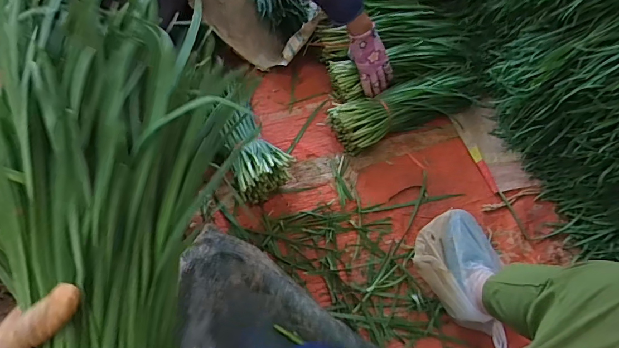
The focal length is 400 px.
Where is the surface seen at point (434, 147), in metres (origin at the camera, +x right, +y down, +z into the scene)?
(0.312, -0.066, 1.010)

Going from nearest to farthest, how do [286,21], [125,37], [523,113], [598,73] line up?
[125,37], [598,73], [523,113], [286,21]

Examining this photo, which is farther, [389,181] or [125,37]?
[389,181]

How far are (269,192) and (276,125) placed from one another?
219mm

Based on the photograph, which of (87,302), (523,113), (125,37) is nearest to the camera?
(87,302)

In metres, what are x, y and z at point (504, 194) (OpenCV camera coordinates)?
(0.464, 0.048, 0.957)

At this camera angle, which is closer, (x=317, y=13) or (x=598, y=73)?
(x=598, y=73)

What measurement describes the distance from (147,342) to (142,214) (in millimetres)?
90

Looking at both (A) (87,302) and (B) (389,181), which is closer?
(A) (87,302)

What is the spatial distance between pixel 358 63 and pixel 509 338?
0.682 metres

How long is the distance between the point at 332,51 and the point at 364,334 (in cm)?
71.7

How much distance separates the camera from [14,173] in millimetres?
288

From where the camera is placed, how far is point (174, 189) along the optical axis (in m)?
0.323

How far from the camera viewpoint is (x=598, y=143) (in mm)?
842

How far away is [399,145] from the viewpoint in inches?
39.91

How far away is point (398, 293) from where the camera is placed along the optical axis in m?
0.832

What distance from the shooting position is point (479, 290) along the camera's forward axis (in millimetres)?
755

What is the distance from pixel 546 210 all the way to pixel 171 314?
906 mm

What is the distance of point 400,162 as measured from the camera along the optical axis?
0.985 meters

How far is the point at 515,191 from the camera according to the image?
94.8 centimetres

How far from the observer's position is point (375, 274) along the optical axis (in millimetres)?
853

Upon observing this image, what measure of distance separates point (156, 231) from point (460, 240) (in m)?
0.678

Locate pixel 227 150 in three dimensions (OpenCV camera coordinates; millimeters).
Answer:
(-187, -53, 924)
